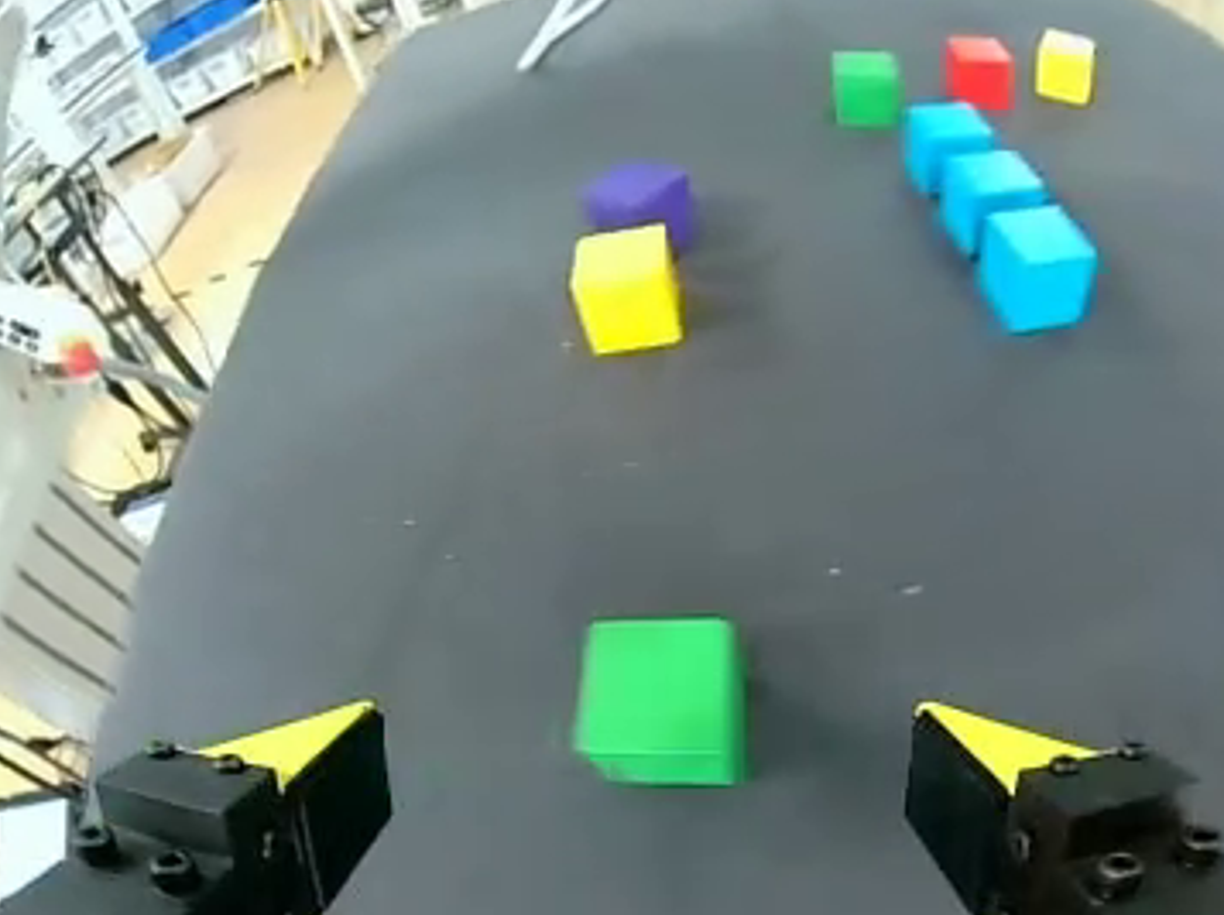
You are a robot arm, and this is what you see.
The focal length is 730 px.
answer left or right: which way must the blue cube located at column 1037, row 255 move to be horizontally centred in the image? left
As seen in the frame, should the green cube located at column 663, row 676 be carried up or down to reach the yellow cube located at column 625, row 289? up
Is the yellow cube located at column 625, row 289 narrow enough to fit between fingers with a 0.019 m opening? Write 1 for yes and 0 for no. 0
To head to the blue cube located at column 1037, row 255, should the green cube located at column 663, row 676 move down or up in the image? up
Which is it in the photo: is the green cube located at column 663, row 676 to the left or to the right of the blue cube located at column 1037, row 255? left
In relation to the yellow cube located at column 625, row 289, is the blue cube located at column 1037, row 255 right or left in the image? right
